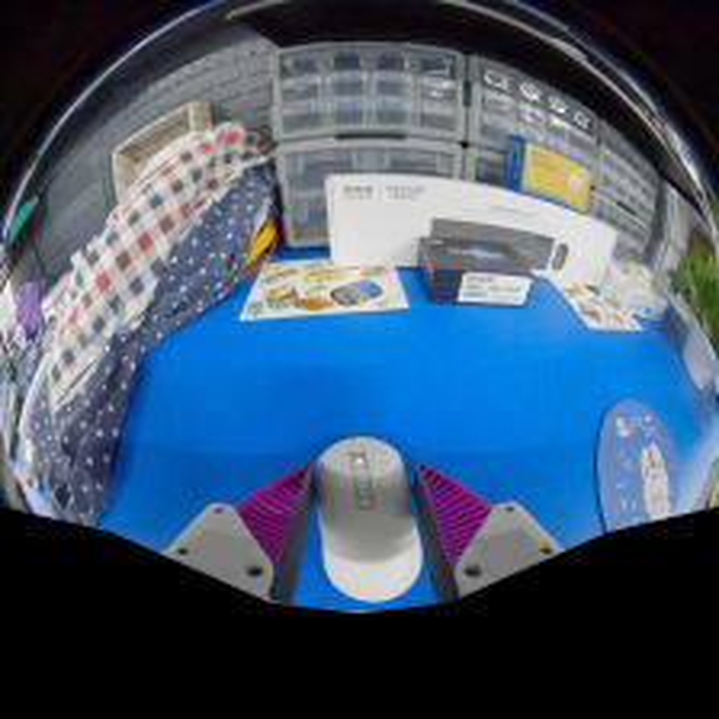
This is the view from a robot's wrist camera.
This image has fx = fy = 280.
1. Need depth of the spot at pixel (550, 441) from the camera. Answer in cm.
About 20.3 cm from the camera.
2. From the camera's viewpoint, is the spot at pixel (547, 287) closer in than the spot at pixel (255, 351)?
No
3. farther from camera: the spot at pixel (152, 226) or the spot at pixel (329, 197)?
It's the spot at pixel (329, 197).
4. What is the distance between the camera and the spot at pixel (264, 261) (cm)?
It's 42.6 cm away.
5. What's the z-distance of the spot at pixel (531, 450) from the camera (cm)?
Looks like 19.9 cm.
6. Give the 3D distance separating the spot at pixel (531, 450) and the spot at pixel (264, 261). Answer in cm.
~44.9 cm
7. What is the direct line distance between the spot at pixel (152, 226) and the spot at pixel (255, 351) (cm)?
The distance is about 21.3 cm.
